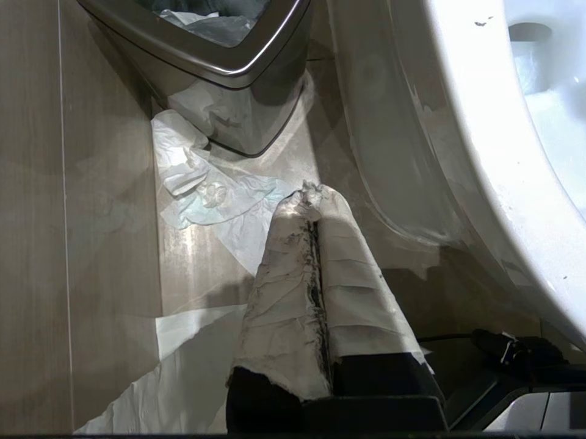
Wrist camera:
For my depth test, please say which of the spot at <552, 28> and the spot at <30, 142> is the farther object.
Answer: The spot at <552, 28>.
For my depth test, please say which of the spot at <121, 249> and the spot at <547, 416> is the farther object.
Answer: The spot at <121, 249>.
For my depth test, please say which of the spot at <235, 86> and the spot at <221, 107> is the farther object.
Answer: The spot at <221, 107>.
If I'm looking through this camera, how far away is the spot at <572, 142>?
Answer: 17.0 inches.
How far would I have to move to get from the spot at <221, 107> to the spot at <121, 249> in a straight line?
Answer: 9.0 inches.
I want to know how far the spot at <552, 28> is from the spot at <235, 86>.
Answer: 14.1 inches.
Please estimate how far the spot at <30, 142> lies from the spot at <572, 142>.
Answer: 20.9 inches.
